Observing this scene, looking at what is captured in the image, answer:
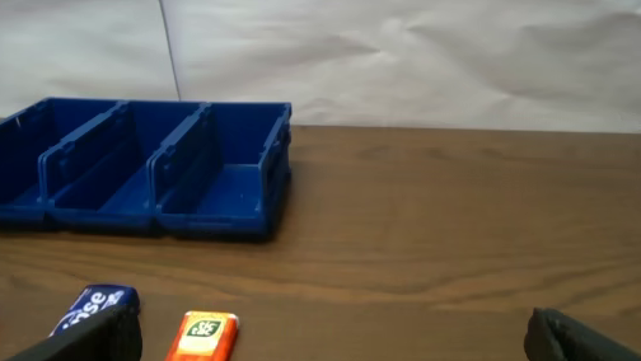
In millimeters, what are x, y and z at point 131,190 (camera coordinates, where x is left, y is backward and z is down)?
(198, -446, 10)

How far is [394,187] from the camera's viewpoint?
0.449 metres

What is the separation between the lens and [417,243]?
37.1cm

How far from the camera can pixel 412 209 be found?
16.38 inches

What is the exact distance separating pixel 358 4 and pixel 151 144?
0.310 meters

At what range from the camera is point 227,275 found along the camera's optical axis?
0.348 meters

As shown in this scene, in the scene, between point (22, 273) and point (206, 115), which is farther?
point (206, 115)

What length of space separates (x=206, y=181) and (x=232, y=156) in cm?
5.7

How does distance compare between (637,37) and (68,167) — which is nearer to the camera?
(68,167)

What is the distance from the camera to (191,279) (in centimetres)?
34.7

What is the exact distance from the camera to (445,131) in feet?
1.856

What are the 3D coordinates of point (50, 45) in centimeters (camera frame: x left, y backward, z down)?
(40.0, -63.0, -20.1)

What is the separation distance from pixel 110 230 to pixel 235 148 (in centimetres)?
15.8

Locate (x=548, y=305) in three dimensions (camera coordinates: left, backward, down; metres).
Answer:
(-0.173, -0.304, 0.095)

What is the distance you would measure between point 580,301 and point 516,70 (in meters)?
0.347

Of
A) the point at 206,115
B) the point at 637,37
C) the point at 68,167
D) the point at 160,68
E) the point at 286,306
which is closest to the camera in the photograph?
the point at 286,306

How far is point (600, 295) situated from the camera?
311mm

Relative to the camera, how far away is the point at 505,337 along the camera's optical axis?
0.282 meters

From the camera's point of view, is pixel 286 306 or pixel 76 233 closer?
pixel 286 306

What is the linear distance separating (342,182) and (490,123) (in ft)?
0.868

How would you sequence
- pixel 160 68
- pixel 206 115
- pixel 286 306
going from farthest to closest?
pixel 160 68 → pixel 206 115 → pixel 286 306

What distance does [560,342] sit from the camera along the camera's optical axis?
0.081 metres

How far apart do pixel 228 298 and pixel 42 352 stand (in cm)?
26.5
